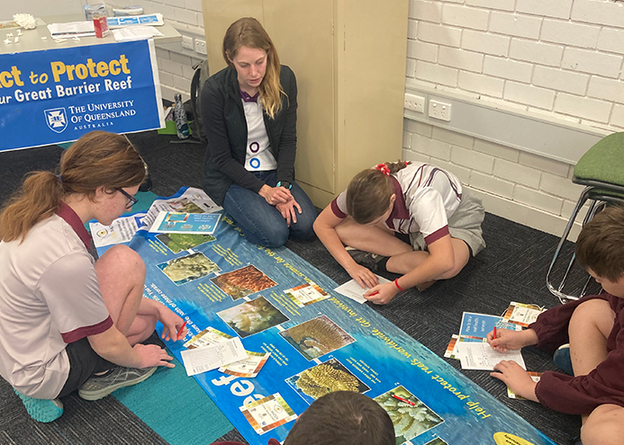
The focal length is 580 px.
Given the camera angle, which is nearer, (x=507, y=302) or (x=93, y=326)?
(x=93, y=326)

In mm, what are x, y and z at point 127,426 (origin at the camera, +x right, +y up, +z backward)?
(-591, -655, -1845)

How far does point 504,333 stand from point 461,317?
267 mm

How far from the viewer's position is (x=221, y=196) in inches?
118

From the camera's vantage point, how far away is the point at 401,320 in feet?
7.60

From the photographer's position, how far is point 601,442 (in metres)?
1.53

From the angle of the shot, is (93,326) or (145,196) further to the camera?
(145,196)

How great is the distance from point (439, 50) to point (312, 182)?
0.98 metres

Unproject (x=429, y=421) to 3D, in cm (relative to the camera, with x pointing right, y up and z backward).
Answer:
(37, -63, -182)

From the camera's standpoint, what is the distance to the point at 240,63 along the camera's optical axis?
2628 millimetres

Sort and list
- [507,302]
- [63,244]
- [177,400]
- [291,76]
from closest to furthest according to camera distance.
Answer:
1. [63,244]
2. [177,400]
3. [507,302]
4. [291,76]

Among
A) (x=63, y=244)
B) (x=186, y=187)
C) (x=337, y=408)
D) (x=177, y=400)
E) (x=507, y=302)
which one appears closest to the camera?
(x=337, y=408)

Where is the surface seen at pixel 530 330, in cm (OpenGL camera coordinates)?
(79, -39, -207)

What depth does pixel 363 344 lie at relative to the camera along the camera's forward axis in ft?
7.11

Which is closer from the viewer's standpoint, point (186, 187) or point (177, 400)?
point (177, 400)

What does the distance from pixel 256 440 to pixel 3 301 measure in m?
0.84

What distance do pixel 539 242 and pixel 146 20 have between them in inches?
110

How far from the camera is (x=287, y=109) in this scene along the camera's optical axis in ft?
9.63

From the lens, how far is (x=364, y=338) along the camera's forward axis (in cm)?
220

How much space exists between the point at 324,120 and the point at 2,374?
187cm

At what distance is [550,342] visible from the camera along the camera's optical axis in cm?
206

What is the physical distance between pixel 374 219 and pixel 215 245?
3.23 feet

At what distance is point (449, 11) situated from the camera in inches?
114
